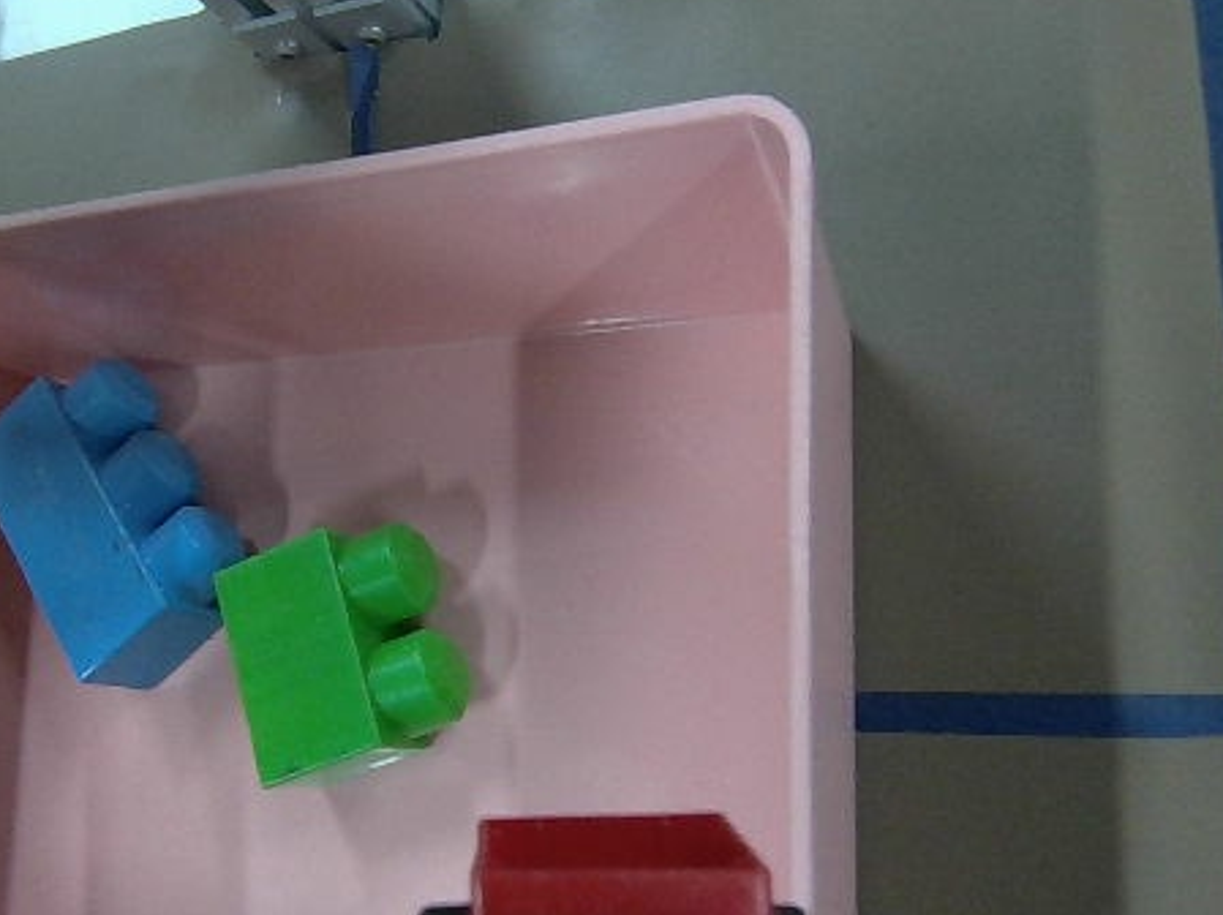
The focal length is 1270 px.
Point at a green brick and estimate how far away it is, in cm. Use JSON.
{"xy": [352, 687], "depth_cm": 33.7}
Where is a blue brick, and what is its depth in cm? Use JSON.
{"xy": [91, 491], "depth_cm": 38.6}
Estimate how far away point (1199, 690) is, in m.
0.290
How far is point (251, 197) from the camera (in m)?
0.292
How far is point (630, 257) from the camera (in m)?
0.313
